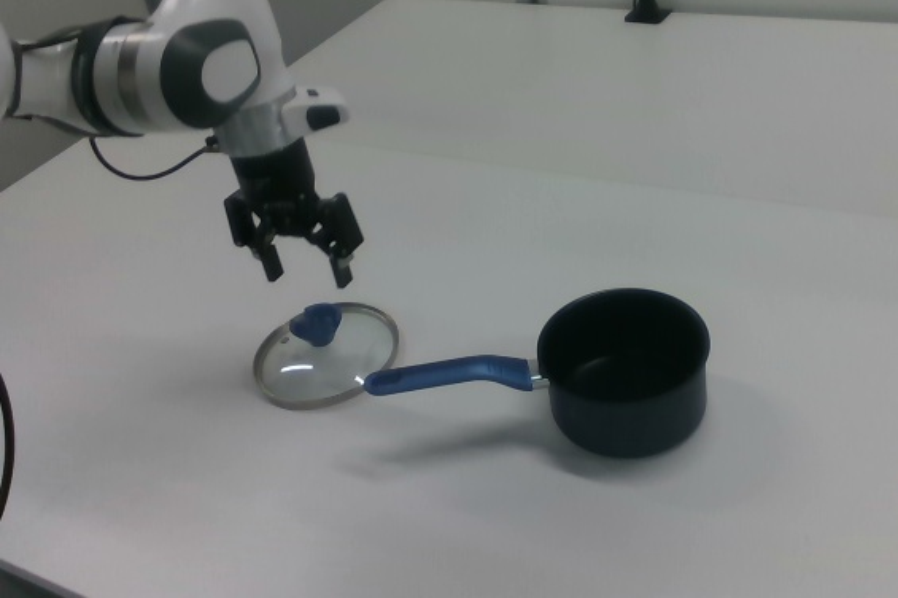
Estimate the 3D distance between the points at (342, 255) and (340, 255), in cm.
0.2
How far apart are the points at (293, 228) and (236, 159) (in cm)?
8.9
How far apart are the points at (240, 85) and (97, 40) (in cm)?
12.6
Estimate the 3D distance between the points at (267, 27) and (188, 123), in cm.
13.3
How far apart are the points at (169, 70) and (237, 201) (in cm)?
24.5
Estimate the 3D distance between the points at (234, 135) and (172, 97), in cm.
12.0
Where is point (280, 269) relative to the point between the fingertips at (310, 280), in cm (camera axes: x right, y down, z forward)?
-3.8, -1.1, 2.2
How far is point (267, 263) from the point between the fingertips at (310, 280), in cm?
5.1
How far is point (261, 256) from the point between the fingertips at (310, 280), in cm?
5.9
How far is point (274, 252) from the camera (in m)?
1.05
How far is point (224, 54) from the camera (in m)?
0.83
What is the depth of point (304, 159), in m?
0.97
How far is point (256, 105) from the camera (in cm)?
90.5
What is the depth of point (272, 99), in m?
0.91
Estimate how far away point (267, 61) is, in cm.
90.2
